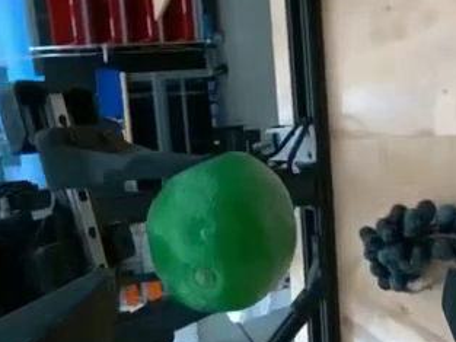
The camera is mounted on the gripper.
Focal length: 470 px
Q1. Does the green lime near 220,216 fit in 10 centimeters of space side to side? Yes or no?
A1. yes

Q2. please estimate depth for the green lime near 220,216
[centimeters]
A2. approx. 17.9 centimeters

